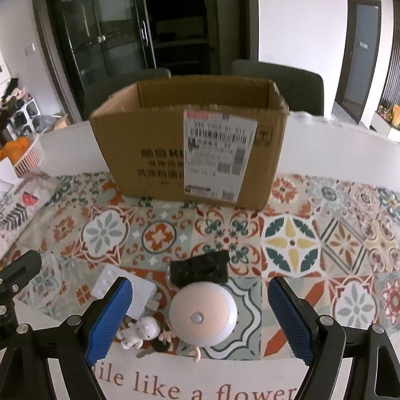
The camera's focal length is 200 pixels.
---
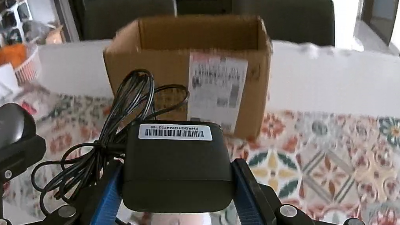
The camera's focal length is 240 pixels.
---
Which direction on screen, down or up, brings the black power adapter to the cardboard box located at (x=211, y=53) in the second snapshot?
Up
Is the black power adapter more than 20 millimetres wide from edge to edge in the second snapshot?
Yes
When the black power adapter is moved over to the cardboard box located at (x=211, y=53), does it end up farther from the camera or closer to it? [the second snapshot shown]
Farther
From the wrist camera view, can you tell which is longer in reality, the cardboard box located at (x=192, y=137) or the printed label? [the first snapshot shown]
The cardboard box
